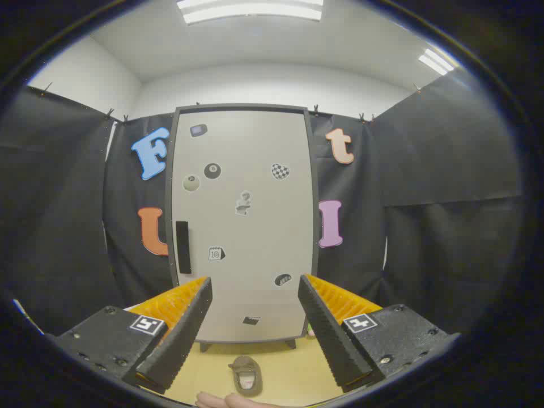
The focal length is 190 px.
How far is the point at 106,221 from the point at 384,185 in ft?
5.978

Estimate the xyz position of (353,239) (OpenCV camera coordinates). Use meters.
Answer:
(0.534, 0.257, 1.099)

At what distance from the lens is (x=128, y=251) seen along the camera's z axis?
2.640 feet

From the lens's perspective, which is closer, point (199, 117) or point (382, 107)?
point (199, 117)

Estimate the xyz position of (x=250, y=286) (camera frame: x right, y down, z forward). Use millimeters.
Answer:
(-52, 248, 441)

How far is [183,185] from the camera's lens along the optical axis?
42.4cm

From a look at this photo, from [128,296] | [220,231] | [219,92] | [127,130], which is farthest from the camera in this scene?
[219,92]

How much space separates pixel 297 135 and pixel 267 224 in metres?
0.291

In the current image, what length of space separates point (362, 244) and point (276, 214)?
35.97 inches

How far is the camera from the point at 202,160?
0.438 meters

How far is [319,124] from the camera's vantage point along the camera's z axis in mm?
1172

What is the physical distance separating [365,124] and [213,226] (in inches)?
55.54

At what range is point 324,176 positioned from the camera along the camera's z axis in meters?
1.136

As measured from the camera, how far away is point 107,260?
73.9 centimetres

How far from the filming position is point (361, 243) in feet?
3.607

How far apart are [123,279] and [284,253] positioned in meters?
1.061

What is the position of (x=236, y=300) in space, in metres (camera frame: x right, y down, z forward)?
(-0.089, 0.302, 0.435)

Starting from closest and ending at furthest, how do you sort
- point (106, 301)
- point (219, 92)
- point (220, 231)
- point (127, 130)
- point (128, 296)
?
point (220, 231)
point (106, 301)
point (128, 296)
point (127, 130)
point (219, 92)

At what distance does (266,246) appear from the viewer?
451 millimetres

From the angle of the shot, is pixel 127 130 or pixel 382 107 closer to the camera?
pixel 127 130

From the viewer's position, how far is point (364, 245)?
3.605 feet

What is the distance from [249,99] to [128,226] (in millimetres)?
1473

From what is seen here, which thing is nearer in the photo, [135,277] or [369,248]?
[135,277]
